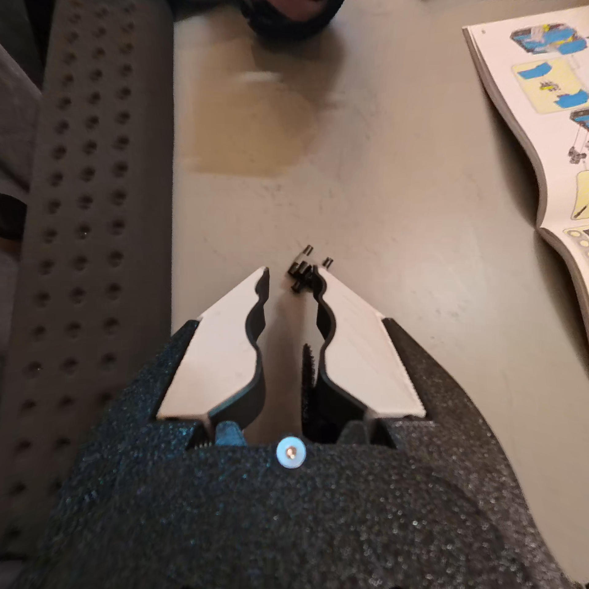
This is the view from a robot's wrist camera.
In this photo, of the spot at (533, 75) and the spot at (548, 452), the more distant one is the spot at (533, 75).
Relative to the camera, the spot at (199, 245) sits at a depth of 0.180 metres.
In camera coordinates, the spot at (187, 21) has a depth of 0.222 metres.
